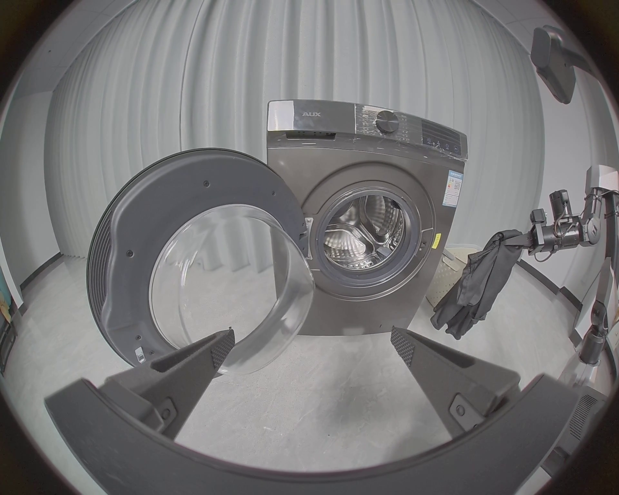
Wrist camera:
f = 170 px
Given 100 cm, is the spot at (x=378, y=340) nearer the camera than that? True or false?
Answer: true
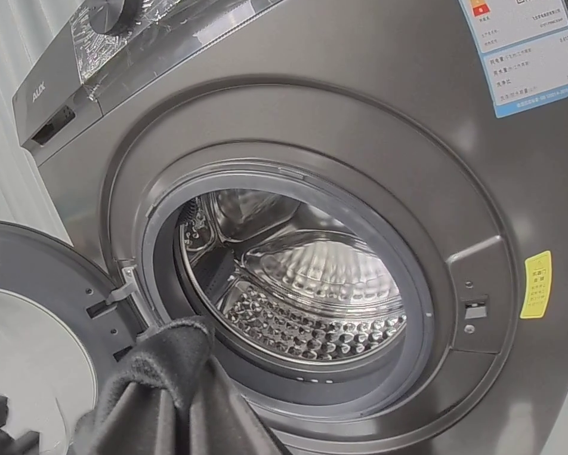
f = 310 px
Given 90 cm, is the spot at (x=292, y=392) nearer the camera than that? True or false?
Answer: true
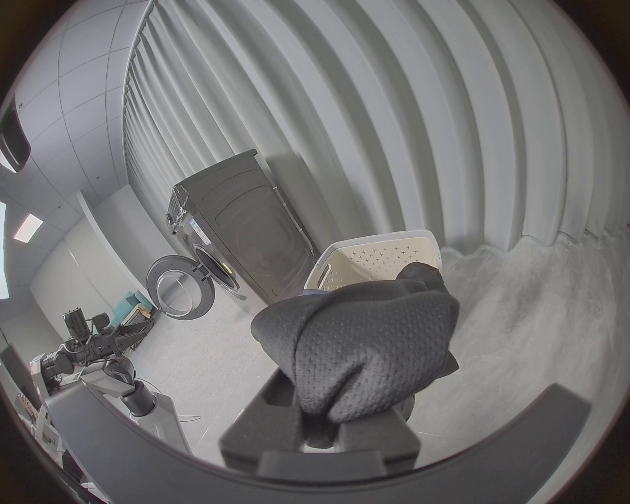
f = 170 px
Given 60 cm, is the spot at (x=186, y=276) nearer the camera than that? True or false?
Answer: false
